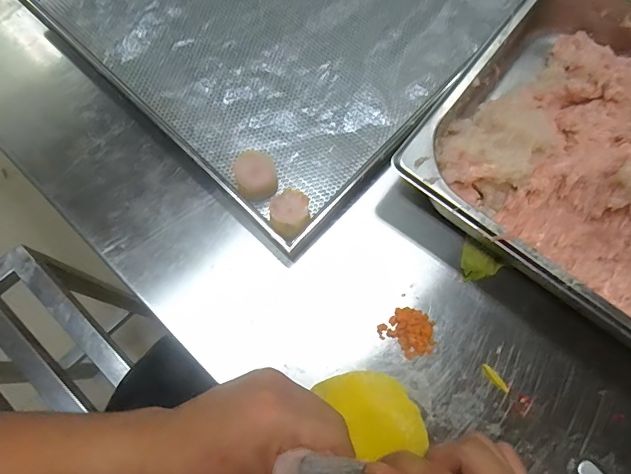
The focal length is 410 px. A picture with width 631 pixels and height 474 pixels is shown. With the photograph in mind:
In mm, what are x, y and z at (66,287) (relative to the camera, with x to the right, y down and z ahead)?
(-390, 80, 640)

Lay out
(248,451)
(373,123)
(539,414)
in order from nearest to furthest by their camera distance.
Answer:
(248,451), (539,414), (373,123)

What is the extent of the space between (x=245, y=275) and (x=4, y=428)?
0.20 meters

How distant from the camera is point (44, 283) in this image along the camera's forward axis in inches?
22.86

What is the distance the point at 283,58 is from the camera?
456 mm

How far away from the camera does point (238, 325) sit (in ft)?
1.21

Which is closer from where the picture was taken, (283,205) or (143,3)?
(283,205)

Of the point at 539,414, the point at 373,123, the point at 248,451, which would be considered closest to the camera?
the point at 248,451

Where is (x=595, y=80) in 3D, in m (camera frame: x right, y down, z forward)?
(0.285, -0.159, 0.417)

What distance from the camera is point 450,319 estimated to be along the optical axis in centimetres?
37.7

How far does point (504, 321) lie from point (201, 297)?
279 millimetres

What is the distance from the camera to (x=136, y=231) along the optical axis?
392mm

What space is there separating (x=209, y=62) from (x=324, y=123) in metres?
0.15

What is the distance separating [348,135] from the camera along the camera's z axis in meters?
0.43

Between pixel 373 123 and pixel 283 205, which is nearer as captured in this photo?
pixel 283 205

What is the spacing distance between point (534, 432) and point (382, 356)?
144 millimetres

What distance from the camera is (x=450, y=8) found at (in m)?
0.47

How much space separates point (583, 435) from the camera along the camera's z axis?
35.4 centimetres

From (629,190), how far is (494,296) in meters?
0.14

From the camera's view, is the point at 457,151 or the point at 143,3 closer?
the point at 457,151

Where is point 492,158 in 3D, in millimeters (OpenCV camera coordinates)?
(166, -74, 385)

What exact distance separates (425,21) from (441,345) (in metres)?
0.36

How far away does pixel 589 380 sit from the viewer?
14.45 inches
